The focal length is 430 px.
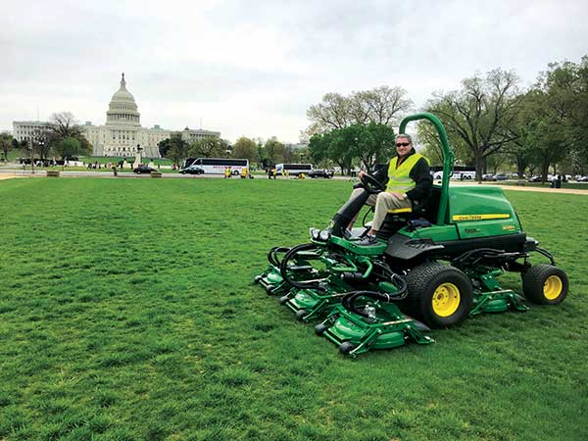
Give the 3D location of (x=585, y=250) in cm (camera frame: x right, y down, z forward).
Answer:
(694, 71, 1016)

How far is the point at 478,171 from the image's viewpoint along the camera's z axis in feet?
197

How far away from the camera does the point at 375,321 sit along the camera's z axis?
461 centimetres

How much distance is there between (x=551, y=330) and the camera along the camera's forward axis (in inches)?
206

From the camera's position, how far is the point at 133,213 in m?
15.2

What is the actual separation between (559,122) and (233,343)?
164 ft

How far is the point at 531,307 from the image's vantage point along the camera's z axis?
19.9 feet

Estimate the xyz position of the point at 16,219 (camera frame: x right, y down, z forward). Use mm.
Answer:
(-8380, -44, 12867)

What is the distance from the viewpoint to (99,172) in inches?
2285

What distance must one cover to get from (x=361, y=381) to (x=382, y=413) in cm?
47

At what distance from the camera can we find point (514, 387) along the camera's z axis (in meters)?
3.84

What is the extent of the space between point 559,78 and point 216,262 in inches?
1946

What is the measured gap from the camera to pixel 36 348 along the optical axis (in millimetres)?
4340

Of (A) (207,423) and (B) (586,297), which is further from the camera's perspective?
(B) (586,297)

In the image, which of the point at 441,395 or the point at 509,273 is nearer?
the point at 441,395

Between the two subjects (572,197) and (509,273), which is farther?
(572,197)

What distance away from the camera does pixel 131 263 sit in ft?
26.4

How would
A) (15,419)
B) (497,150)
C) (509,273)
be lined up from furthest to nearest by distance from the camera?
(497,150) > (509,273) > (15,419)

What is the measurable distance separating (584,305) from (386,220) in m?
3.32

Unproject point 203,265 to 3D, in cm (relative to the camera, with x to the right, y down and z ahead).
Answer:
(-172, 85, 810)

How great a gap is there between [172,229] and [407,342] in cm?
869

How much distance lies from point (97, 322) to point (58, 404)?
1812 mm

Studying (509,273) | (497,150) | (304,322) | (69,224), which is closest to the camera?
(304,322)
